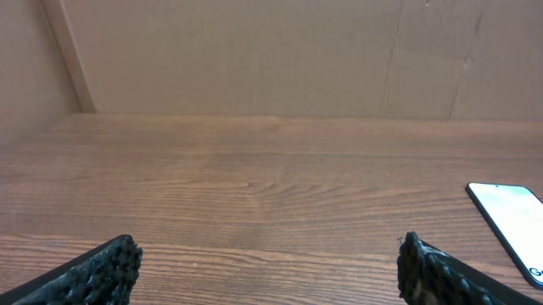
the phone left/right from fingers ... right 296 mm
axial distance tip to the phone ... 210 mm
